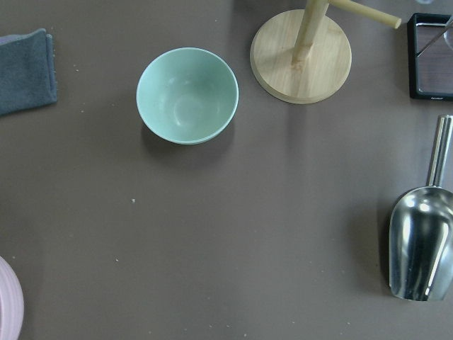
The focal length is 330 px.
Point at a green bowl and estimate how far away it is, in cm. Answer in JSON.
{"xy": [187, 90], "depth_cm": 47.4}
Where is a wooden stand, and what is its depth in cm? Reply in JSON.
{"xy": [301, 49], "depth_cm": 45.5}
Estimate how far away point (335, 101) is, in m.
0.48
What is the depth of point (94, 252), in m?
0.45
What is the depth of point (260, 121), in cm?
47.7
